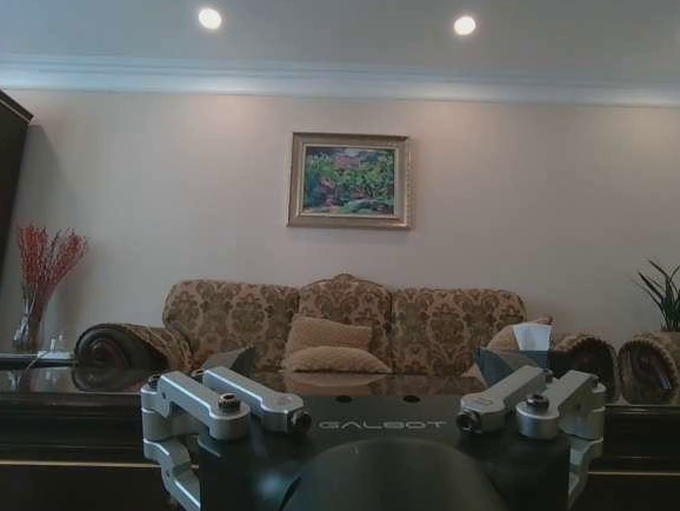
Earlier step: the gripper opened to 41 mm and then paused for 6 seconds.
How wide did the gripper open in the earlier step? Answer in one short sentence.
The gripper opened to 41 mm.
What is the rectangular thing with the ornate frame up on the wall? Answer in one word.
Painting
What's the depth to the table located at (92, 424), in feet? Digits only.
2.3
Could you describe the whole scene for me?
A robot gripper faces a dark, glossy table in a living room, with an ornate patterned sofa behind it. A framed painting hangs on the pale wall, and two round ceiling lights are on. Red stems in a vase stand on the left, and a green plant is at the right edge.
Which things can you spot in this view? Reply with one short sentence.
I can see a patterned sofa with cushions, a framed painting, a vase of red stems, a green plant, a dark glossy table, a white tissue and a robot gripper.
